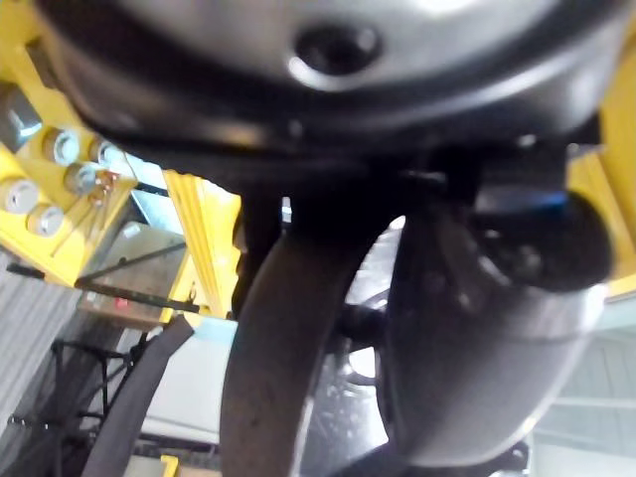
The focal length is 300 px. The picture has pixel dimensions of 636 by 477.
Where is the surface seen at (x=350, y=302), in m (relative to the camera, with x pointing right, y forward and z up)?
(0.005, 0.075, -0.011)

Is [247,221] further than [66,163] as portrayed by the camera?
No

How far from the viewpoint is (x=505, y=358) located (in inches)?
2.11

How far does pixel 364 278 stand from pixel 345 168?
31mm

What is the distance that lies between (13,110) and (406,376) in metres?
0.945

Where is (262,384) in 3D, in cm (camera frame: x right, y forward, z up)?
(-1.6, 7.2, -3.1)

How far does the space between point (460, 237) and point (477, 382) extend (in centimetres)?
2.8

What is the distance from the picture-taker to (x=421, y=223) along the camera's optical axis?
0.190 feet

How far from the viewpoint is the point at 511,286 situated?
48mm

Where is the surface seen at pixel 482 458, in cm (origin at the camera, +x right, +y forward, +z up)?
(3.3, 6.5, -4.4)

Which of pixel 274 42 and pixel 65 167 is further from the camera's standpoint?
pixel 65 167

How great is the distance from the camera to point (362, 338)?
0.074 meters

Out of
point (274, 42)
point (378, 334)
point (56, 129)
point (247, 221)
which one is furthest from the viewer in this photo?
point (56, 129)

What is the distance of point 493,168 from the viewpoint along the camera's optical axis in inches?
1.96

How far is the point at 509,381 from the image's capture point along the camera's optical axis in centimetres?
5.6

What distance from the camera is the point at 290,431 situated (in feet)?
0.229

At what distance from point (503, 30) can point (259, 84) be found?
33 mm

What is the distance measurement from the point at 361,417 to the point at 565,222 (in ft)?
0.217

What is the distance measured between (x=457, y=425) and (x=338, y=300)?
3.6 centimetres

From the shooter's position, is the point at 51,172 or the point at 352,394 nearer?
the point at 352,394

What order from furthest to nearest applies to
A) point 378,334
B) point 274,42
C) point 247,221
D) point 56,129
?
point 56,129, point 247,221, point 378,334, point 274,42

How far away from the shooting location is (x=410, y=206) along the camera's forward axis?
0.198 feet

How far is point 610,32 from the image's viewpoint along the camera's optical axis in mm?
39
